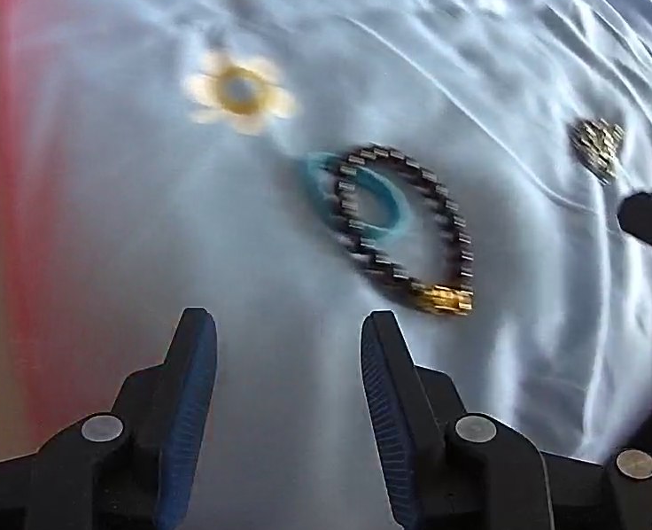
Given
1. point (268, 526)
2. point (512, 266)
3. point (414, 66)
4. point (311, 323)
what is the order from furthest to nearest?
point (414, 66) → point (512, 266) → point (311, 323) → point (268, 526)

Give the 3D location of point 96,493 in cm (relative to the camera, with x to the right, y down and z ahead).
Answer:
(-3.2, 3.3, 6.8)

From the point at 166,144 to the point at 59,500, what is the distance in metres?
0.14

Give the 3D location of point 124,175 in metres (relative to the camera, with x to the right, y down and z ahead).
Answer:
(-0.066, -0.028, 0.169)

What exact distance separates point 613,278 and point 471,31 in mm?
158

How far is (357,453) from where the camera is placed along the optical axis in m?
0.16

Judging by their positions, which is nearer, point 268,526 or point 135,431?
point 135,431

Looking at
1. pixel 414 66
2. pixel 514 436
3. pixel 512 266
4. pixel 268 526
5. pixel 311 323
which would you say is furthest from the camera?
pixel 414 66

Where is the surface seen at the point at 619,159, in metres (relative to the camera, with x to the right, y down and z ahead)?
(0.184, -0.059, 0.300)

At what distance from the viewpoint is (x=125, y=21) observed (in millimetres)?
195

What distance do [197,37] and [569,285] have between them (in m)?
0.19

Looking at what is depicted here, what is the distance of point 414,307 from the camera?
0.19 metres

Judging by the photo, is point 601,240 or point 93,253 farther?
point 601,240

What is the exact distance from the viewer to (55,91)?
6.72 inches

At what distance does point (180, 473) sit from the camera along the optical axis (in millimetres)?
82

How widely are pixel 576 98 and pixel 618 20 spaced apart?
0.15 metres

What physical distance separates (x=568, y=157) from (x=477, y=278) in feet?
0.39

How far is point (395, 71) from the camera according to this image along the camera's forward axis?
0.798 feet

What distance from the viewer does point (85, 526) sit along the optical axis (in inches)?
2.39

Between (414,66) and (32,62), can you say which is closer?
(32,62)

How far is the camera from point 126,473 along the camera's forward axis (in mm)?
76

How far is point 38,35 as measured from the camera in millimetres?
176

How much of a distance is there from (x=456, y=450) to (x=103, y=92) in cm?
16.8
